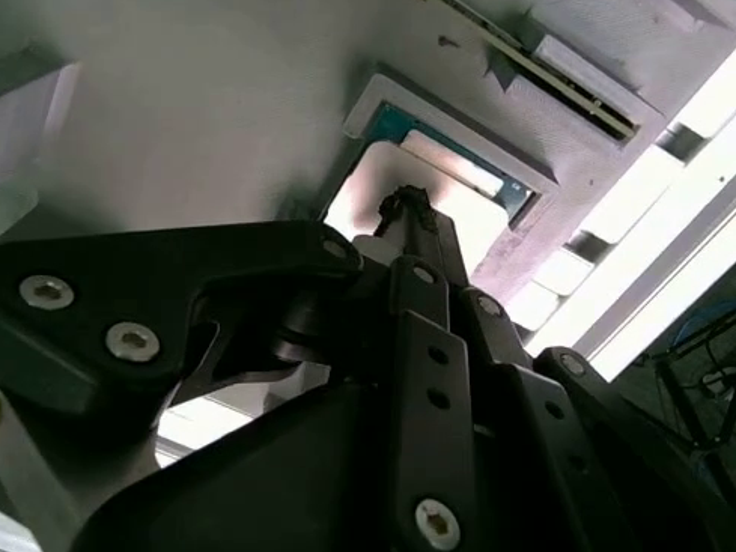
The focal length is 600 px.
In camera coordinates, the fixture tray at 199,65 has a depth of 6.1 inches.
In camera coordinates, the cpu at 456,185 has a depth of 6.0 inches.
In camera coordinates, the spot at pixel 331,146 has a depth of 6.5 inches.
